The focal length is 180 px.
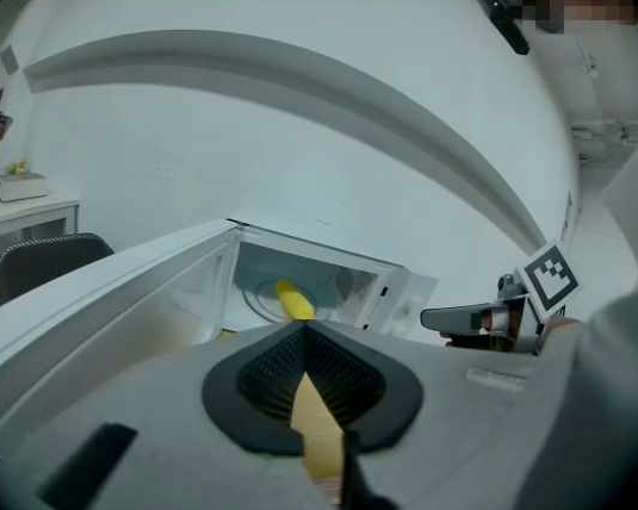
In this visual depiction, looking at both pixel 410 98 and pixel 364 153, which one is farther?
pixel 364 153

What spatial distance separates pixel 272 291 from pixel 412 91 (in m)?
0.787

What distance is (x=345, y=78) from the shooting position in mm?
437

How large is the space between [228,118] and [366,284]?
27.78 inches

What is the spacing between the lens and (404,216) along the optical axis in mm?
744

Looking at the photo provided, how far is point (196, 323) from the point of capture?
0.236 metres

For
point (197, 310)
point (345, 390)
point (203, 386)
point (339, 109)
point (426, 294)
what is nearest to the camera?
point (203, 386)

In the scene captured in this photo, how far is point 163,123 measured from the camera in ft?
1.408

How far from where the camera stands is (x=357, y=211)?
695 millimetres

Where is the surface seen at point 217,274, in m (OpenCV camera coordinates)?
(-0.152, 0.033, 0.247)

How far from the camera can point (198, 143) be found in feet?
1.618

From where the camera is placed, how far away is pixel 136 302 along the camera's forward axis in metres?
0.086

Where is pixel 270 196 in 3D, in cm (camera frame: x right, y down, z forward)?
(-17.6, -21.4, 61.2)

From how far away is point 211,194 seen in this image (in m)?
0.566

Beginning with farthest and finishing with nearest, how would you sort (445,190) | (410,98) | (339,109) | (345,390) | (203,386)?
(445,190), (339,109), (410,98), (345,390), (203,386)

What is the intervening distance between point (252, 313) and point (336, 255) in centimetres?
23.5

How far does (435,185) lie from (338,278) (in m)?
0.639

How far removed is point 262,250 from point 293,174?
297mm

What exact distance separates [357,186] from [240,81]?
60.8 cm

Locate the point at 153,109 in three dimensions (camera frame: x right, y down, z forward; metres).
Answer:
(-0.644, -0.565, 0.393)

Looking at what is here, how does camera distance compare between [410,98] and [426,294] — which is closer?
[426,294]

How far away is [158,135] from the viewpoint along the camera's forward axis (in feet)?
1.440
